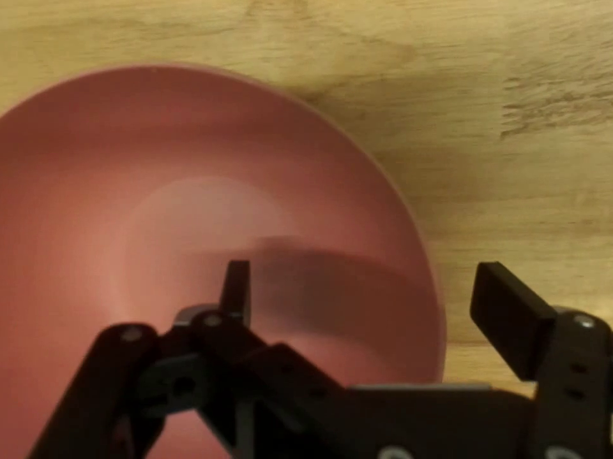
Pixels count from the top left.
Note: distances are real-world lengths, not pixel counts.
How much distance lies between point (22, 157) and point (408, 195), point to point?
In the real scene, point (22, 157) and point (408, 195) are separated by 146 mm, point to point.
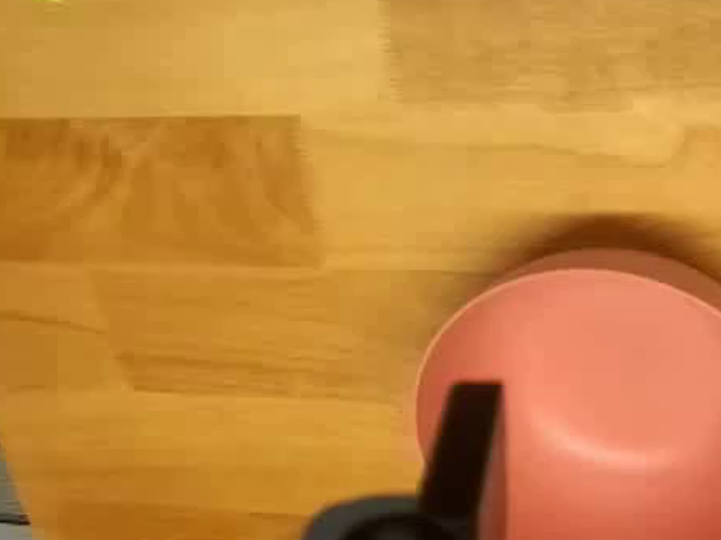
How much distance lies between point (434, 504) and point (56, 19), point to point?
In the real scene, point (434, 504) and point (56, 19) are separated by 483 mm, point to point.
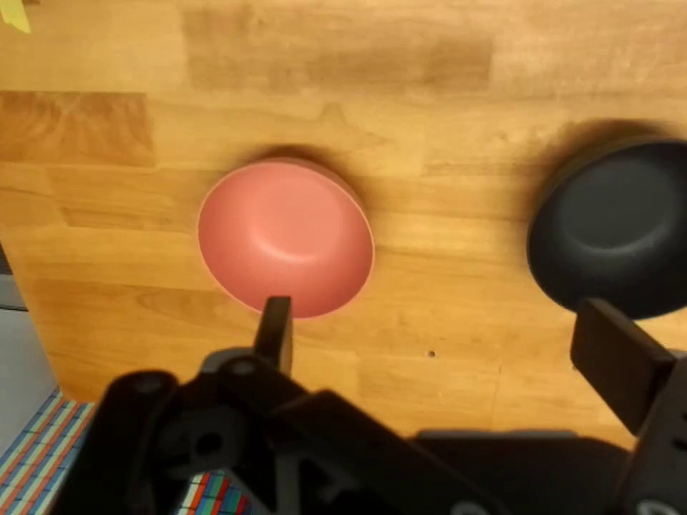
How much distance lies between point (233, 96) and point (582, 435), point to point?
In the real scene, point (233, 96) and point (582, 435) are separated by 566 mm, point to point.
